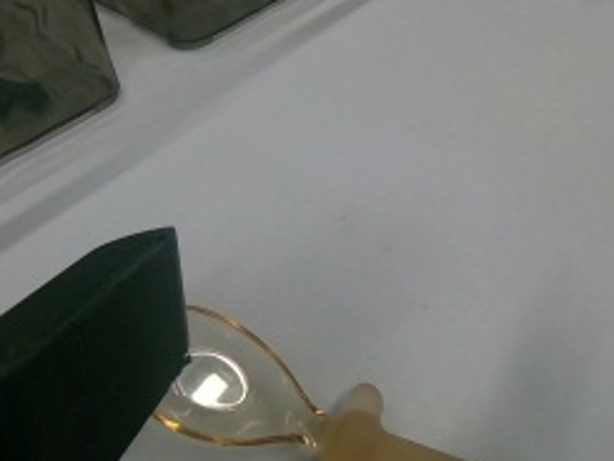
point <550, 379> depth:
14.0 centimetres
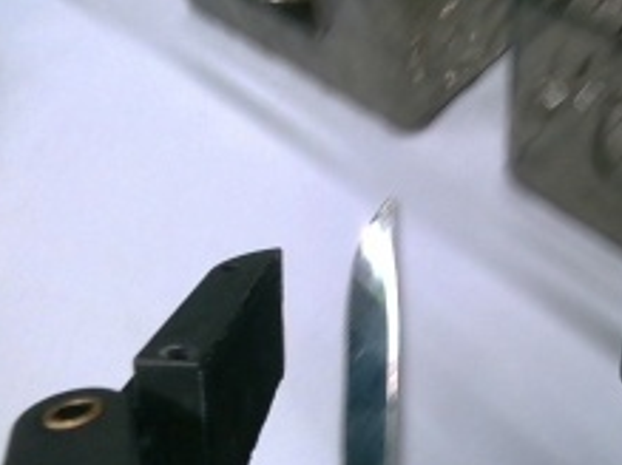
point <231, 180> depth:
23.9 centimetres
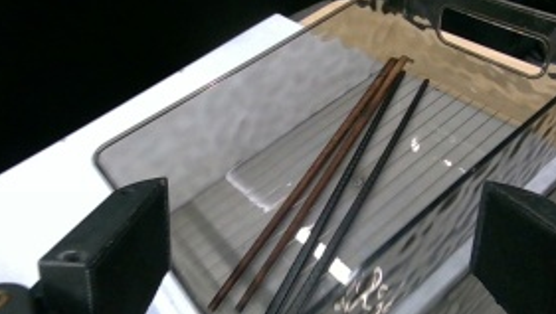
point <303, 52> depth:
30.4 centimetres
